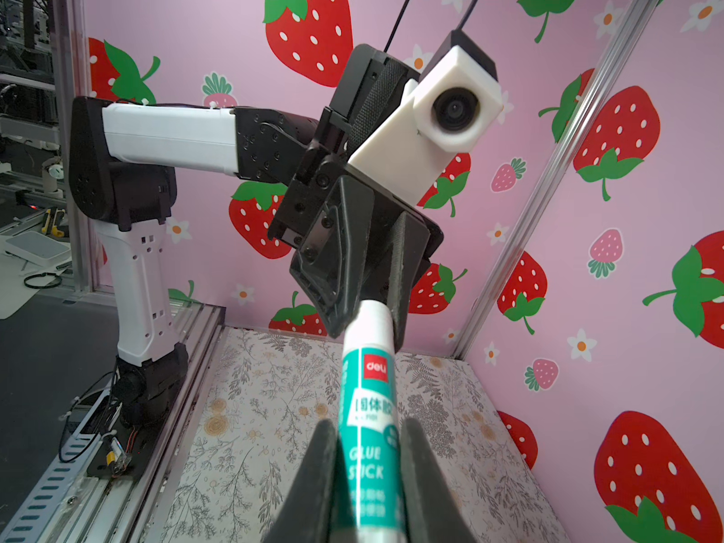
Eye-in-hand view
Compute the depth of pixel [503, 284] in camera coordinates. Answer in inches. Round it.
35 in
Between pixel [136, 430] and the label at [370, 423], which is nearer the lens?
the label at [370, 423]
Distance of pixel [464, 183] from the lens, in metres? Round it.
0.77 m
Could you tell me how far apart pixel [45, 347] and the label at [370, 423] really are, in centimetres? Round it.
79 cm
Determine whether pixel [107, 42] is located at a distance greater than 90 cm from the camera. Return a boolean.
false
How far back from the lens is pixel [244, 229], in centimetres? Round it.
74 cm
